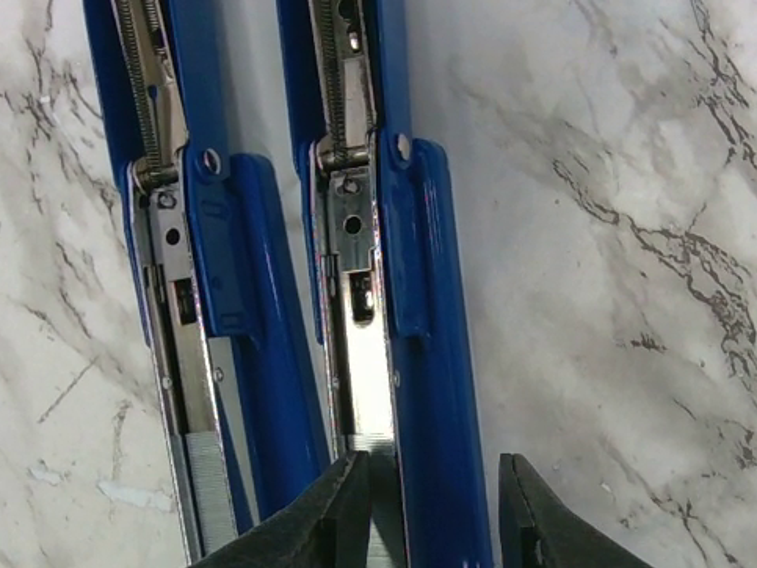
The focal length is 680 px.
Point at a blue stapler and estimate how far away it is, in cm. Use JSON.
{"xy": [253, 447], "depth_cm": 16.7}
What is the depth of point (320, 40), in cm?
14.7
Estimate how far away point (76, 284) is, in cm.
20.2
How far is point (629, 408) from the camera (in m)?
0.164
